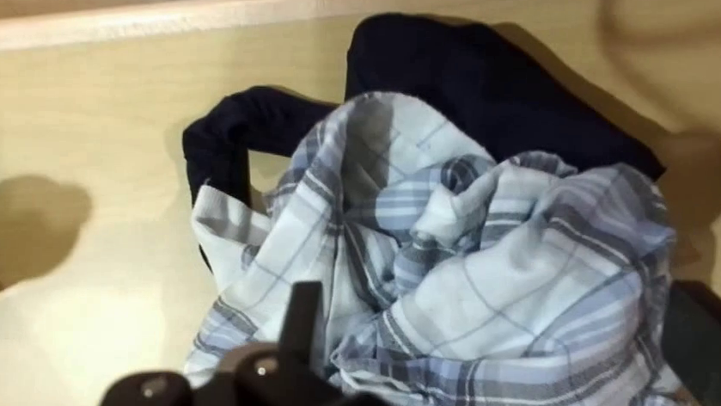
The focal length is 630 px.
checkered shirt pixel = <471, 301>
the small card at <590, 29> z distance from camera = can't see any small card
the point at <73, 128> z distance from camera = 44.0cm
